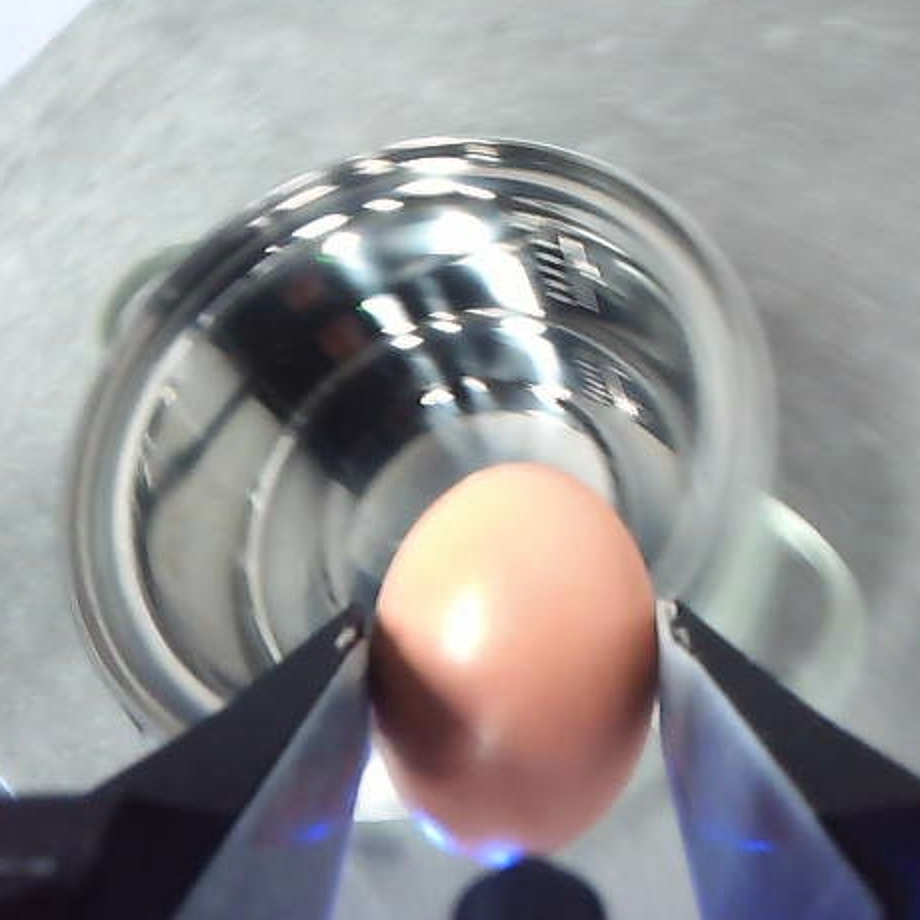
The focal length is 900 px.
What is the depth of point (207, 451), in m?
0.363
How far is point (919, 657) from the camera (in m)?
0.352
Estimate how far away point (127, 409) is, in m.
0.331
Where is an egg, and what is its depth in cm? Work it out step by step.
Position in the image: (515, 607)
Edge pixels: (514, 465), (514, 853)
Size in the image = 853 − 465 = 388 px
True size ≈ 5.1 cm
Depth = focal length × true size ÷ size in the image = 900 × 5.1 ÷ 388 = 11.8 cm
